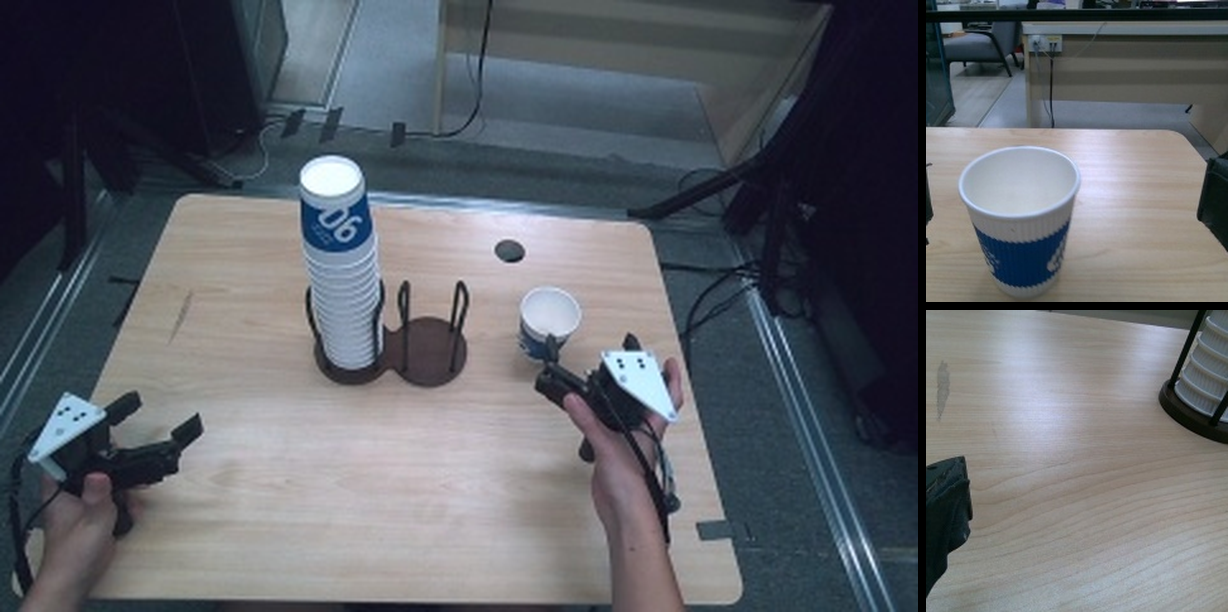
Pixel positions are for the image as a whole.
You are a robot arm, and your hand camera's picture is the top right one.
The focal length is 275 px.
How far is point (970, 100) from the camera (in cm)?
257.0
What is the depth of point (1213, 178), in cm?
8.1
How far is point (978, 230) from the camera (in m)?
0.17
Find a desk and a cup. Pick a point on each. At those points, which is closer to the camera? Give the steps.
Desk: at (1153, 63), depth ~ 138.9 cm
Cup: at (1021, 216), depth ~ 15.0 cm
Comparison: 15.0 < 138.9
Closer to the camera: cup
